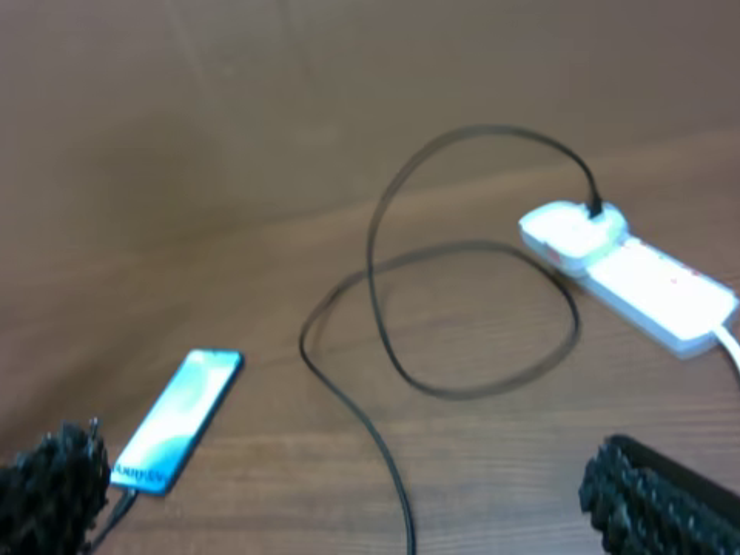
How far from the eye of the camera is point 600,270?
445 millimetres

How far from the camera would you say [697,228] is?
48.6 centimetres

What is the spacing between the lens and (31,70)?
64.3 centimetres

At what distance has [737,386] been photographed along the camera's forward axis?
0.359 metres

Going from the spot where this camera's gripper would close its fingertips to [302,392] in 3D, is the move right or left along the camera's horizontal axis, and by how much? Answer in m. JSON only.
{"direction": "left", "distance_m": 0.061}

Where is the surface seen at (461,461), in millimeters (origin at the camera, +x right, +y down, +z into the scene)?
(68, 138, 376)

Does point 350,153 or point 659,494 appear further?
point 350,153

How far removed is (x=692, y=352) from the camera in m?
0.388

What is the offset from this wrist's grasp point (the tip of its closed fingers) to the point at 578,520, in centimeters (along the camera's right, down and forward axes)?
(13.6, 12.1, 22.8)

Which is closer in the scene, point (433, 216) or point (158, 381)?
point (158, 381)

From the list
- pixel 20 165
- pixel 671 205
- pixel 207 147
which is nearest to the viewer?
pixel 671 205

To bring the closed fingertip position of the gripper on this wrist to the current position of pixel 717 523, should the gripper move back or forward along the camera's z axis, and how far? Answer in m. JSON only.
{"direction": "back", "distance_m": 0.028}

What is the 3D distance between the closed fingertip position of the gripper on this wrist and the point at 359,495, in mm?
313

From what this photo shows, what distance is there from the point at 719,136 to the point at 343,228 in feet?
1.515

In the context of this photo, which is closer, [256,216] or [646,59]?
[646,59]

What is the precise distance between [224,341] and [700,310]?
1.511 ft

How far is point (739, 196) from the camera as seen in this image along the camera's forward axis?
501mm

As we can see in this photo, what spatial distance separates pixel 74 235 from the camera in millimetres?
810

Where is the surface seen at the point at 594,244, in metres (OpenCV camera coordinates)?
(0.194, -0.029, 0.437)

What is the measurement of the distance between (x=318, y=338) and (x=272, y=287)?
12.9cm

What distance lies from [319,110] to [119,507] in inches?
19.42

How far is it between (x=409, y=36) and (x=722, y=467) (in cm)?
50.8

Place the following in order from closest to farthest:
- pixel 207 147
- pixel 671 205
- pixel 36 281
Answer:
pixel 671 205
pixel 207 147
pixel 36 281

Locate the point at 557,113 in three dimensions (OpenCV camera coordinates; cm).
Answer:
(23.0, -20.2, 61.7)

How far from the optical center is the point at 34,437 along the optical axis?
1.766ft

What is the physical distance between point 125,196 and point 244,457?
498 millimetres

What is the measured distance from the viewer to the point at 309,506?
38.5 centimetres
